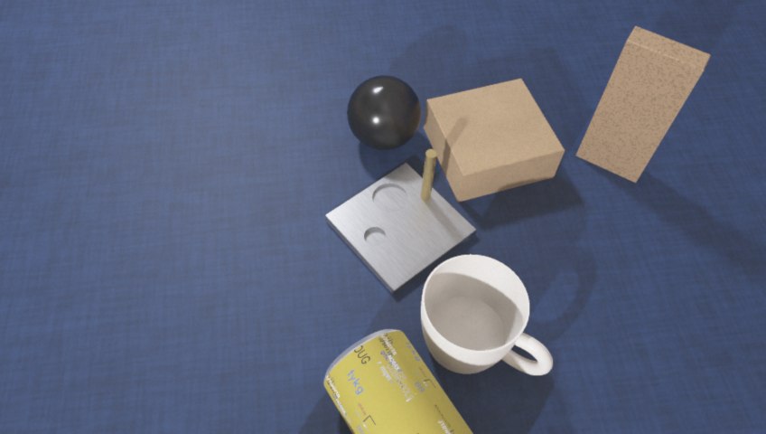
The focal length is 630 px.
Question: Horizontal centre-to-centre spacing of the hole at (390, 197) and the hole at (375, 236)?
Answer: 1.6 inches

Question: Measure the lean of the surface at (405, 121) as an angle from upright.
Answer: 27 deg

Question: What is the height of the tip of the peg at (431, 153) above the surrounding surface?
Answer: 2.4 inches

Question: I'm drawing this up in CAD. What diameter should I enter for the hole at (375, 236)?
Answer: 0.7 inches

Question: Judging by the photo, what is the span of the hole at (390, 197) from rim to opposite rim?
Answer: 1.2 inches

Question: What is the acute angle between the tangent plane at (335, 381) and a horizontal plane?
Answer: 57 deg

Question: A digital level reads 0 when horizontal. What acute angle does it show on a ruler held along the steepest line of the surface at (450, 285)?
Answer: 82 deg

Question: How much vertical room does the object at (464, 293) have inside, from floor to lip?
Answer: 2.2 inches

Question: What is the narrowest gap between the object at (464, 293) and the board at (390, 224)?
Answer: 1.1 inches

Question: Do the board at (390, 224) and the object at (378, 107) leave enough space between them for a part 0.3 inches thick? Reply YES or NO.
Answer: YES

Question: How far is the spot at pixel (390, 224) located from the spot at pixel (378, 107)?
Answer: 3.9 inches

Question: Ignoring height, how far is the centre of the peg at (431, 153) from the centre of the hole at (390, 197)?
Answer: 1.2 inches

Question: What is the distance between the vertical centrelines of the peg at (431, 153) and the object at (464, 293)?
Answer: 5.1 inches

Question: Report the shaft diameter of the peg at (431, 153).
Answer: 0.3 inches

